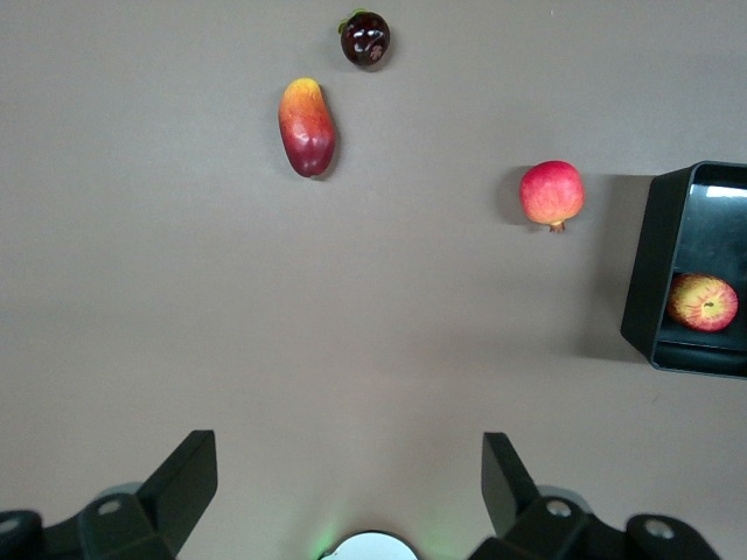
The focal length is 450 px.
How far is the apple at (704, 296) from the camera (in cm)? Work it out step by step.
Physical size ≈ 7.0 cm
Edge pixels: (697, 330), (709, 276)
Size in pixels = √((709 − 697)² + (330 − 276)²) = 55 px
Distance = focal length × physical size / size in pixels = 450 × 7.0 / 55 = 57.3 cm
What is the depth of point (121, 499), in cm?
10.7
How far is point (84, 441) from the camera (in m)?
0.73
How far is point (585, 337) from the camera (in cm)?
63.8
